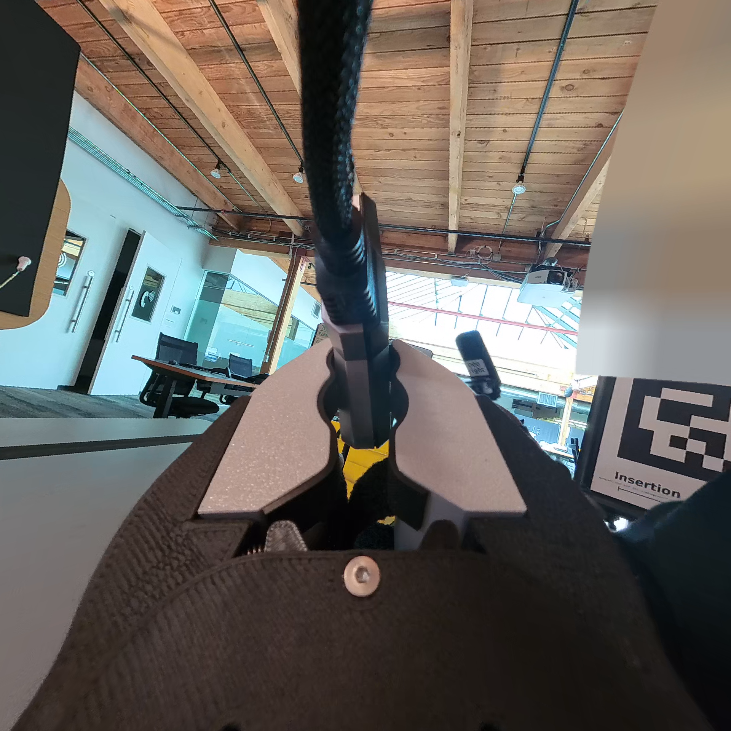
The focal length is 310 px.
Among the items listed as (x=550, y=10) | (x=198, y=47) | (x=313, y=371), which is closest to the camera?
(x=313, y=371)

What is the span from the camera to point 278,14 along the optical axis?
6.824 feet

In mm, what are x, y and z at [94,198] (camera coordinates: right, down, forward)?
(-3419, -2115, 3876)

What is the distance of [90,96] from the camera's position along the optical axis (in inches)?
128.07

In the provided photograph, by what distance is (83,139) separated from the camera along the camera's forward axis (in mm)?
3443

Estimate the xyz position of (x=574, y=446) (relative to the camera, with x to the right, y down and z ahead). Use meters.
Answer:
(2.612, 1.010, 3.829)

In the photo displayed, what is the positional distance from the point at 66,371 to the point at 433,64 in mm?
5289

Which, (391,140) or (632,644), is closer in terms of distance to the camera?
(632,644)

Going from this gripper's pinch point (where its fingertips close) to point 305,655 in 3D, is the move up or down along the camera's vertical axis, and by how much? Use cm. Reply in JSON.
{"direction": "down", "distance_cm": 4.9}

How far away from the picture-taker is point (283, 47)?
7.290 feet

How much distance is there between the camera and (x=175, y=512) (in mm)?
63

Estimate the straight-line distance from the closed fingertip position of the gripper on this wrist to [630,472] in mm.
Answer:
572

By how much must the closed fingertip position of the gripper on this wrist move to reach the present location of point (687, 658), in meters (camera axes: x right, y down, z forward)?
(0.203, 0.194, 0.049)

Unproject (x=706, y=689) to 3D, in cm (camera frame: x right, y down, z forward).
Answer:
(20.1, 19.1, 18.1)

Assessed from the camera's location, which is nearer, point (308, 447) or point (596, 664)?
point (596, 664)

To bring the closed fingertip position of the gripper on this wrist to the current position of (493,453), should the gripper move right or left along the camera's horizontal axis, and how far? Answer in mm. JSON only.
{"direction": "right", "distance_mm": 32}

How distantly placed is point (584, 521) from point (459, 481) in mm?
24

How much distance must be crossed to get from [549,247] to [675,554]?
4340 mm

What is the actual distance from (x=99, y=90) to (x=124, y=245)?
5.694 feet

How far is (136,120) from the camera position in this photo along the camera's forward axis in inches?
141.89

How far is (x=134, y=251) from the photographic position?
14.674ft

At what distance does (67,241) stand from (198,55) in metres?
2.678

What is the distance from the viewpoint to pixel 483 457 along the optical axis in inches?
2.91

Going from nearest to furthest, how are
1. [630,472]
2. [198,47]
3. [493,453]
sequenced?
[493,453] < [630,472] < [198,47]

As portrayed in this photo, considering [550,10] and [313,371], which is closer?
[313,371]

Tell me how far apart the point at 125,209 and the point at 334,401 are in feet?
18.730

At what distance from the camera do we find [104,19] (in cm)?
264.2
